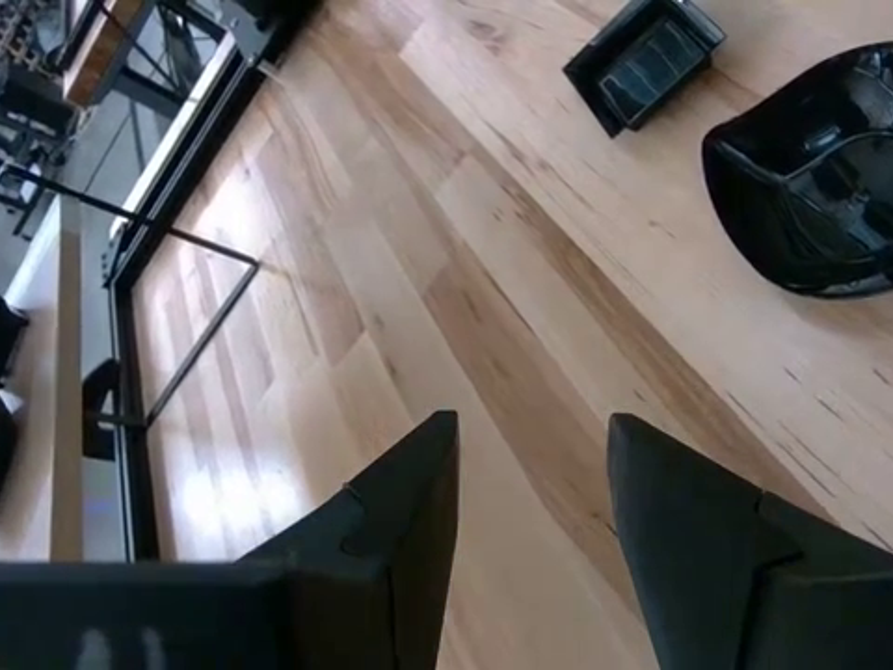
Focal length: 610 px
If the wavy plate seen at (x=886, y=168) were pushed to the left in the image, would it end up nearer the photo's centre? yes
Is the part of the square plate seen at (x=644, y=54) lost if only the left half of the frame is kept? yes
